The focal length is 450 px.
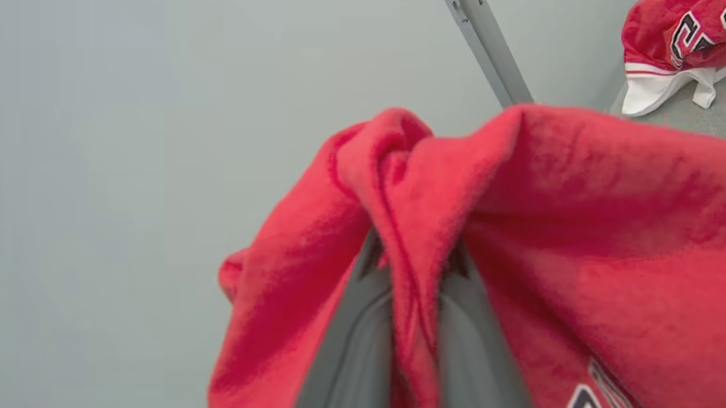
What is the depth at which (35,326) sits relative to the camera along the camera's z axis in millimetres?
414

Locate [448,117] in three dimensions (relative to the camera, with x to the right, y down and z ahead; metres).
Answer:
(0.136, -0.136, 0.682)

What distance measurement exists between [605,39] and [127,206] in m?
0.95

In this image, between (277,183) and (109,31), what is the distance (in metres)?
0.22

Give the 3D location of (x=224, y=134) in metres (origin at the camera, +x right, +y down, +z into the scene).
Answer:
(-0.149, -0.076, 0.496)

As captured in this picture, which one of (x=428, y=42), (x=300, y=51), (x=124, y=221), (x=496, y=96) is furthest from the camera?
(x=496, y=96)

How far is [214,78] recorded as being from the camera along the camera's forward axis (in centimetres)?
48.3

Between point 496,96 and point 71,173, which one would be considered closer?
point 71,173

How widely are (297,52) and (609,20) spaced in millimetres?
752

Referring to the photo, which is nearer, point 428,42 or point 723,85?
point 723,85

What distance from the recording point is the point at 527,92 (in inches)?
30.81

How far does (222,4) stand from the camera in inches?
18.88

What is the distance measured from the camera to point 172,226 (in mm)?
474

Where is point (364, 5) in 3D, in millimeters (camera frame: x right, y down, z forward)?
(3, -266, 584)

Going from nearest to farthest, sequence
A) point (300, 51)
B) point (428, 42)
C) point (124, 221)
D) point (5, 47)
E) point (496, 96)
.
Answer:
point (5, 47) → point (124, 221) → point (300, 51) → point (428, 42) → point (496, 96)

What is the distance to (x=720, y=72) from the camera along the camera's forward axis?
41.1 cm

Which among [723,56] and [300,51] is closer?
[723,56]

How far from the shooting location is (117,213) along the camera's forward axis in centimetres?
44.4

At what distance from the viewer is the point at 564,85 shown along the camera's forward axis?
842 mm

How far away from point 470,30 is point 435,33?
0.276 feet

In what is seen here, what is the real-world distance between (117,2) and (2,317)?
29.9cm

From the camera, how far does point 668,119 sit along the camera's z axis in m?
0.44

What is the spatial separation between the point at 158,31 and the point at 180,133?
10.2cm
